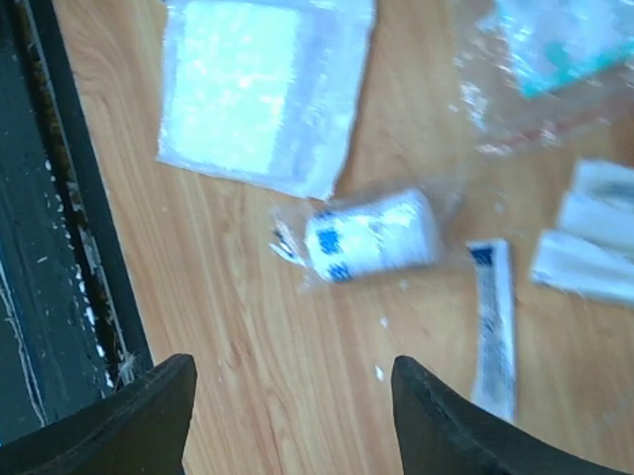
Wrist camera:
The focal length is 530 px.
end effector to the white gauze packet at (266, 62) axial - 165 mm
required lateral move for the white gauze packet at (266, 62) - Left
